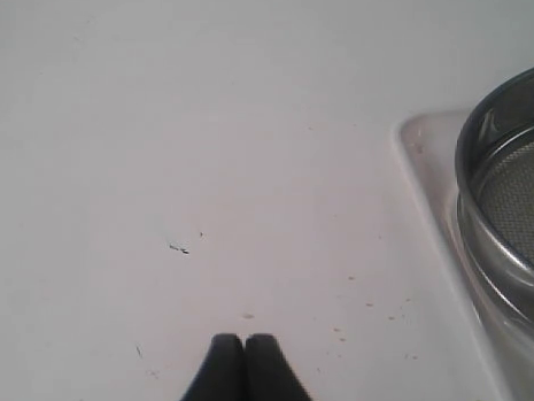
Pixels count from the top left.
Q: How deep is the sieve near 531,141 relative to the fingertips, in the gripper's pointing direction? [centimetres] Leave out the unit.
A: 23.0
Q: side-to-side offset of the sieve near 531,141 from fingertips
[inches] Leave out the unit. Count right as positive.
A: +6.8
